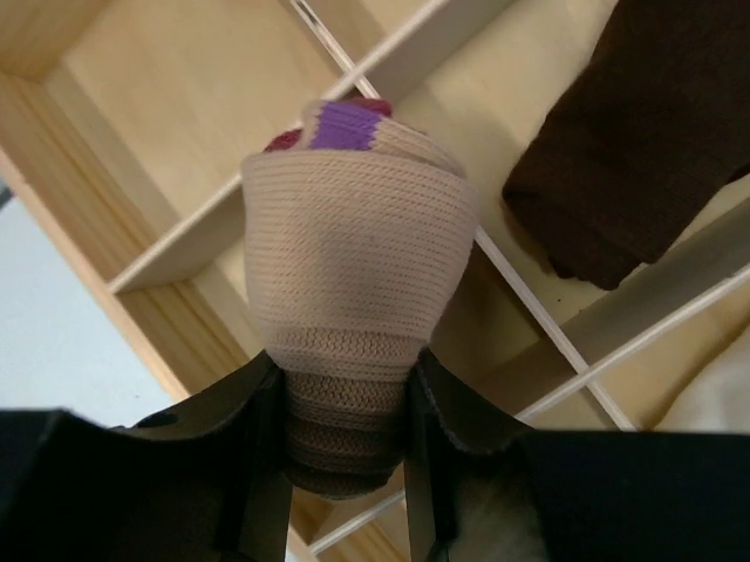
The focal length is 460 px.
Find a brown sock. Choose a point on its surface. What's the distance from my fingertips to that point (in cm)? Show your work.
Where the fingertips would meet: at (355, 338), depth ≈ 14.9 cm
Brown sock: at (641, 141), depth ≈ 12.1 cm
Forward = object depth − fingertip depth = 12.1 − 14.9 = -2.8 cm
Right of the fingertips ≈ 7.7 cm
Down from the fingertips ≈ -5.6 cm
Distance = √(forward² + right² + down²) = √((-2.8)² + 7.7² + (-5.6)²) = 9.9 cm
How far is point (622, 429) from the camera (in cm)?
12.8
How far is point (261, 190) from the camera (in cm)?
10.1
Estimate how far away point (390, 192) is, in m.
0.094
